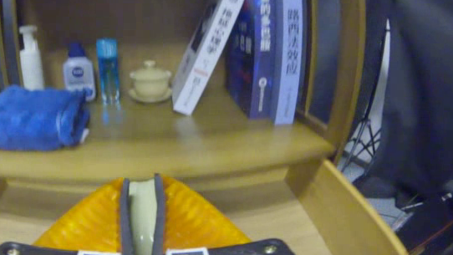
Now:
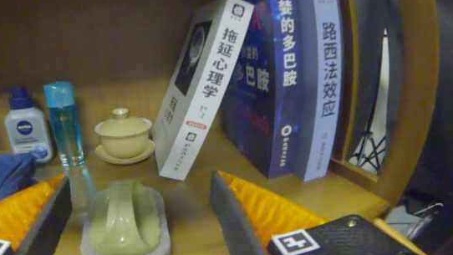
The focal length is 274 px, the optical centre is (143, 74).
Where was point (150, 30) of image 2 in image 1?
[176, 6]
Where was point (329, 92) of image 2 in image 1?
[292, 57]
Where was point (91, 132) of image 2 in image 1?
[127, 77]
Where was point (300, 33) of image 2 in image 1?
[274, 15]
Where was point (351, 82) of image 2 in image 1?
[310, 51]
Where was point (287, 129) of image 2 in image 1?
[262, 81]
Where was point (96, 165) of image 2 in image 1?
[128, 104]
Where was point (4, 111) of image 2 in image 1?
[63, 59]
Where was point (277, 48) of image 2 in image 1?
[256, 24]
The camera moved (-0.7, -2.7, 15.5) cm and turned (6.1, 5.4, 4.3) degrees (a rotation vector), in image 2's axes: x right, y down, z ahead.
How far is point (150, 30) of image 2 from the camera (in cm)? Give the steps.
Match in image 1: (176, 6)
Lens distortion: too large to triangulate
Depth by eye ≈ 44.8 cm
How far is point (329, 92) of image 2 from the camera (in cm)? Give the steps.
Match in image 1: (292, 57)
Lens distortion: too large to triangulate
Depth by eye ≈ 23.5 cm
